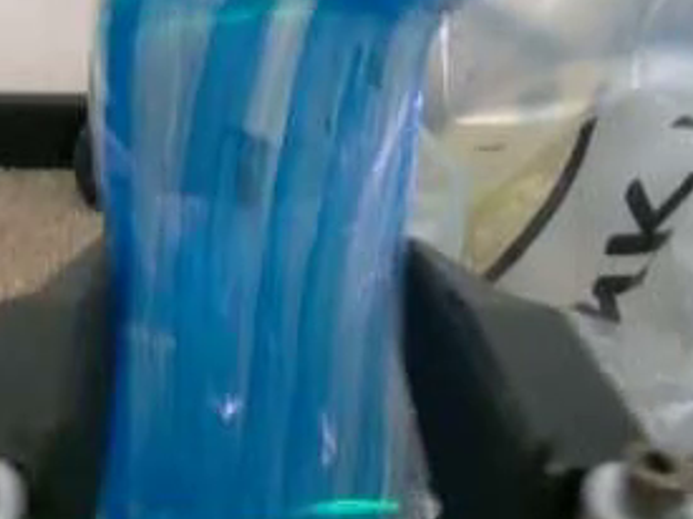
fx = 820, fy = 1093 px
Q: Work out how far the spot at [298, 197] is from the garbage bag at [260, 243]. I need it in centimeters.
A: ~0.8 centimeters
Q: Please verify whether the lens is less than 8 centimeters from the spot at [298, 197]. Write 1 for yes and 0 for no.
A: 0
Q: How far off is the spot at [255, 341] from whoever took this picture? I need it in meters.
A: ~0.128 meters
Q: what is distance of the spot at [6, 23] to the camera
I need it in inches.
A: ~21.5 inches
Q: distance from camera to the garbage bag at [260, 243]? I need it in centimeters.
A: ~12.6 centimeters
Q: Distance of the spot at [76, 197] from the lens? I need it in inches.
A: ~23.9 inches
